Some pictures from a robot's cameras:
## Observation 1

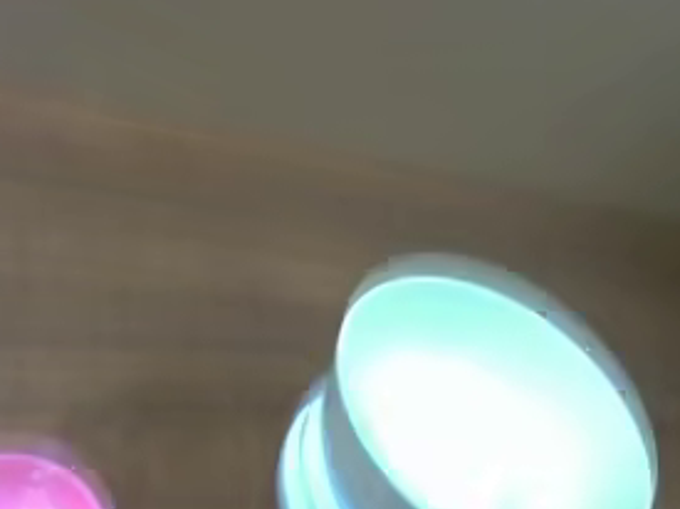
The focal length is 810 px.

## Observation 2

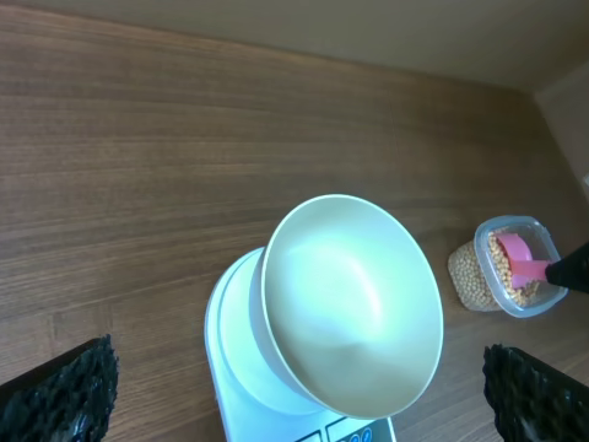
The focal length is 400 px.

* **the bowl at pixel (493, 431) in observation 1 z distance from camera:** 43.9 centimetres
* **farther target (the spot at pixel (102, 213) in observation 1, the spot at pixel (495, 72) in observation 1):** The spot at pixel (495, 72) in observation 1
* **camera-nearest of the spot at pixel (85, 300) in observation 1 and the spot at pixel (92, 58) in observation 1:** The spot at pixel (85, 300) in observation 1
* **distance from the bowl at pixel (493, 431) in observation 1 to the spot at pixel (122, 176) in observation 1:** 29.0 centimetres
